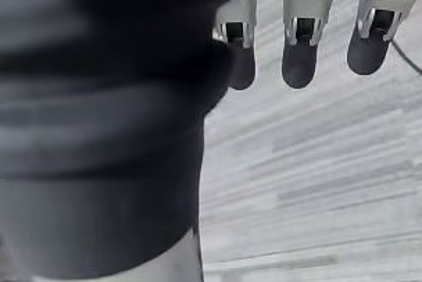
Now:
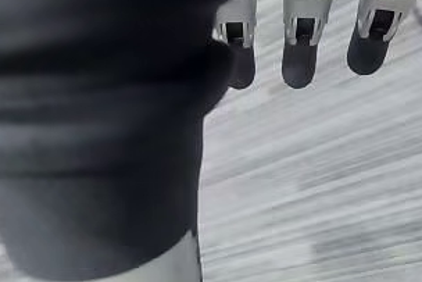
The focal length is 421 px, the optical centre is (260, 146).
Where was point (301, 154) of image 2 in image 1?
[277, 123]
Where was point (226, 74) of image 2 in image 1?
on the gripper
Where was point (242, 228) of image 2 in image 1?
[232, 180]
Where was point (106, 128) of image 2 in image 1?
on the gripper
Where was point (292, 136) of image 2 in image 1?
[271, 108]
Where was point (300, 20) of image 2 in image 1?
on the gripper
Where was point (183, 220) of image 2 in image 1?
on the gripper
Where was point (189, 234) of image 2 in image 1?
on the gripper
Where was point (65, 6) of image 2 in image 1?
on the gripper
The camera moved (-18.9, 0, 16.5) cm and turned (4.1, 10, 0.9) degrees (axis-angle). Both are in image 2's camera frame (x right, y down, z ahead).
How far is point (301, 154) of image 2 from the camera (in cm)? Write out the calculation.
Match in image 1: (277, 123)
Lens distortion: small
Corrected for the turn = (277, 123) rotated by (-4.1, -10, -0.9) degrees = (203, 153)
Shift in x = 203 - 301 = -98 px
Pixels from centre = 203 - 260 = -57 px
Depth = (focal length * move right - pixels from centre * move ahead) / shift = (421 * (-18.9) - (-57) * 16.5) / (-98) = (-7956.9 - (-940.5)) / (-98) = -7016.4 / (-98) = 71.6 cm
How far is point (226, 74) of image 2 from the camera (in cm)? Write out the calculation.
Match in image 1: it moves with the camera, so can't triangulate
Depth by eye ~ 6.1 cm
